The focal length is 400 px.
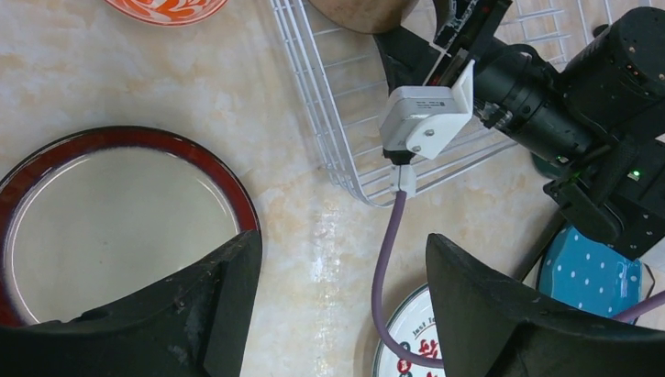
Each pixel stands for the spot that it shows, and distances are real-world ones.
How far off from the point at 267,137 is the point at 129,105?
0.118 m

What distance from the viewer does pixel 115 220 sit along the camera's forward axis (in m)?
0.321

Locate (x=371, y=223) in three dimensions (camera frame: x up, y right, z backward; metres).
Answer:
(-0.037, 0.042, -0.419)

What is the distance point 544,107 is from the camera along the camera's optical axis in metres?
0.283

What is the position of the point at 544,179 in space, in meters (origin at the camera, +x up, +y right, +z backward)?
(0.012, 0.281, -0.518)

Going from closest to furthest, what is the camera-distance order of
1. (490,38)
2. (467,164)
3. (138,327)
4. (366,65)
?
(138,327)
(490,38)
(366,65)
(467,164)

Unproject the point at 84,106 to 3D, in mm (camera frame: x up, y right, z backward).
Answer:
(66, -199, -321)

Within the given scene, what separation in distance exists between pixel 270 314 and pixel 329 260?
0.077 meters

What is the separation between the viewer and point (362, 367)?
41.3 centimetres

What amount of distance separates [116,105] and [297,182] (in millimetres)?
168

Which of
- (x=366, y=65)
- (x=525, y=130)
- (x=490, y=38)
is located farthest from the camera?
(x=366, y=65)

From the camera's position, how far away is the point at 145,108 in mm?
338

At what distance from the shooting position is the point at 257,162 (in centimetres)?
37.4

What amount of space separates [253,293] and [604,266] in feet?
1.816

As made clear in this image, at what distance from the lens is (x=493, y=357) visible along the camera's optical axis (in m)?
0.082

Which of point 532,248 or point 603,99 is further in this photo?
point 532,248

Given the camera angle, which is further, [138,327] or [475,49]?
[475,49]

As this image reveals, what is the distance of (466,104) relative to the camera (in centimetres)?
24.6

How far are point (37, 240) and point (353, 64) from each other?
318mm

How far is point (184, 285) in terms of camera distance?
9.3 centimetres

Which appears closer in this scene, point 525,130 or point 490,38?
point 490,38

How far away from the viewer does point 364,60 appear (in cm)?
41.7

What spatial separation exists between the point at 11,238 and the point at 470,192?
17.27 inches
